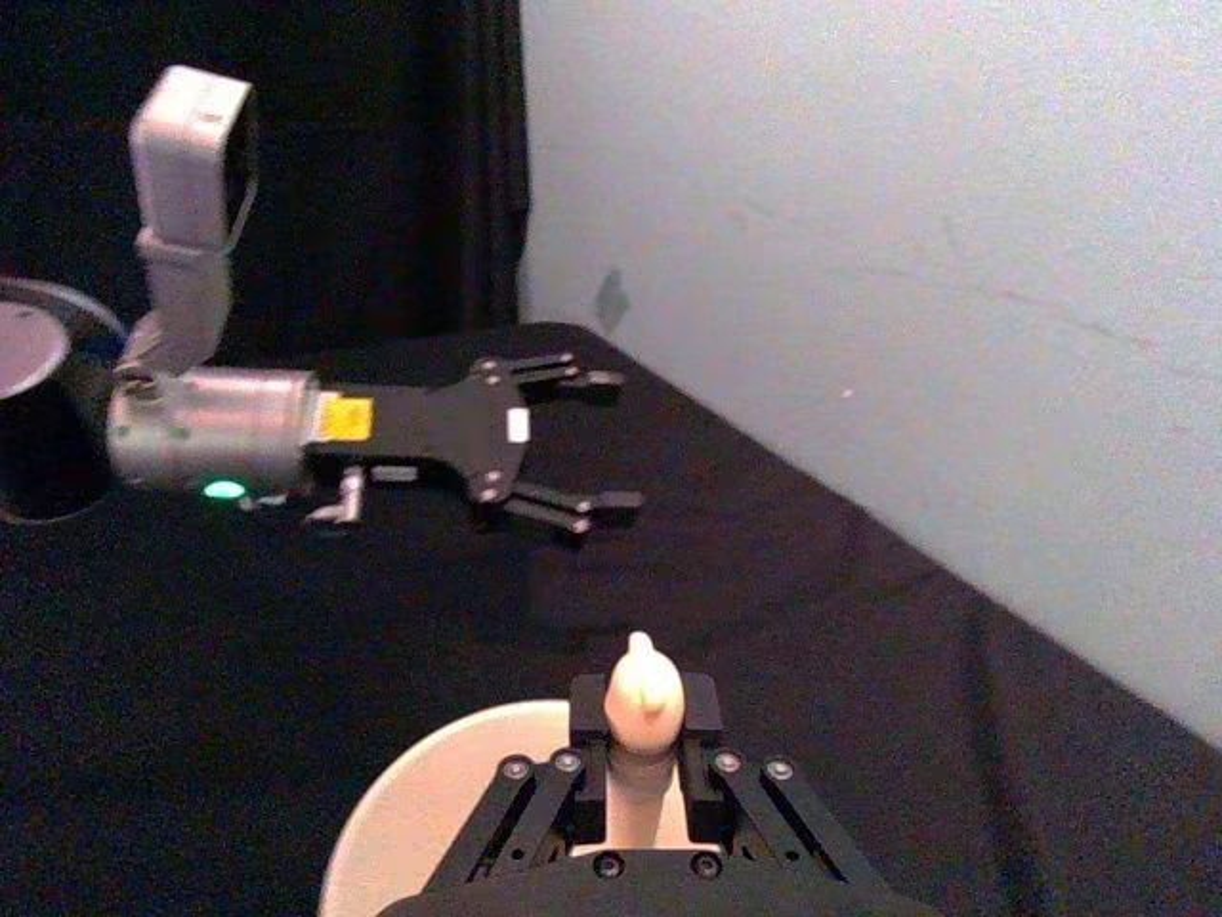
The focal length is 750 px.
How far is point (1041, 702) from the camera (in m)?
0.39
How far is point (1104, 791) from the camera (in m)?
0.34
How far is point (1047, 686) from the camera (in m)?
0.40
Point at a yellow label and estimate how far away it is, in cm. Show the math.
Pixel: (346, 415)
Edge pixels: (321, 418), (371, 418)
Size in pixels = 371 - 321 = 50 px
Real size ≈ 2.1 cm
Depth = focal length * real size / size in pixels = 750 * 2.1 / 50 = 31.5 cm
